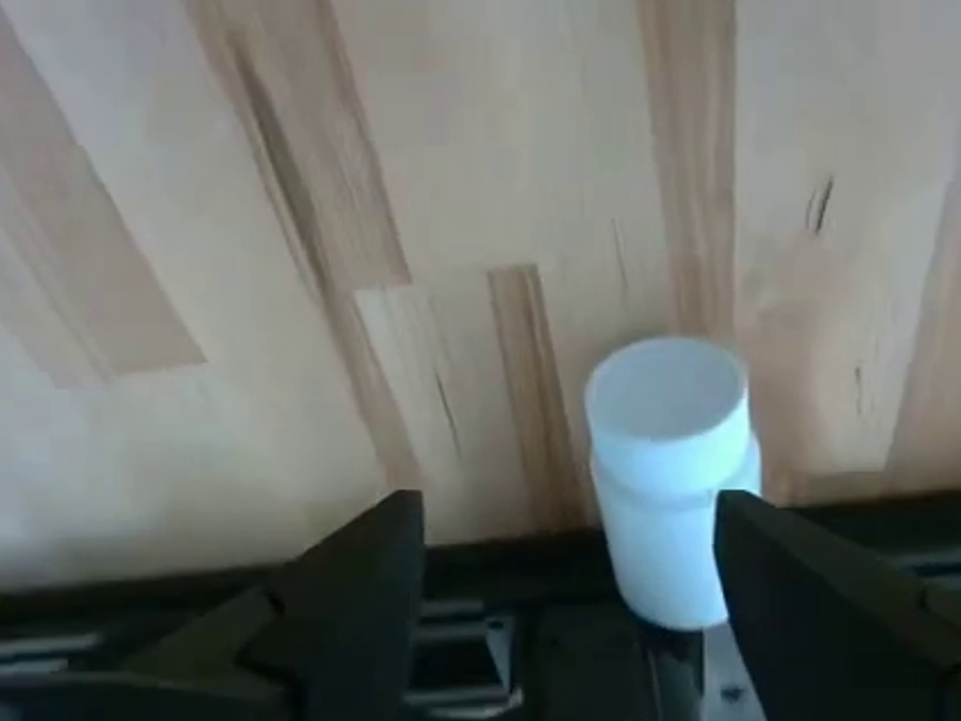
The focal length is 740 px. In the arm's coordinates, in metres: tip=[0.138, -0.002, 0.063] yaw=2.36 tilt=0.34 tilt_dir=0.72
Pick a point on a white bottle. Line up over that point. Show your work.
White bottle: at (674, 443)
Going straight down, the gripper lands at: (573, 265)
Gap right in the image ≈ 0.021 m
Gap up in the image ≈ -0.020 m
Image right, in the arm's axes = (cos(yaw), sin(yaw)) = (cos(2.36), sin(2.36)) = (-0.710, 0.704)
Image up, in the arm's axes = (-sin(yaw), cos(yaw)) = (-0.704, -0.710)
Move = gap right × image right + gap up × image up = 0.021 × (-0.710, 0.704) + (-0.020) × (-0.704, -0.710) = (-0.001, 0.029) m
Goal = tip + move = (0.138, -0.002) + (-0.001, 0.029) = (0.137, 0.027) m
Distance to move = √((-0.001)² + 0.029²) = 0.029 m
Lined up before the move (within 0.02 m)? 0.029 ≥ 0.02, so no
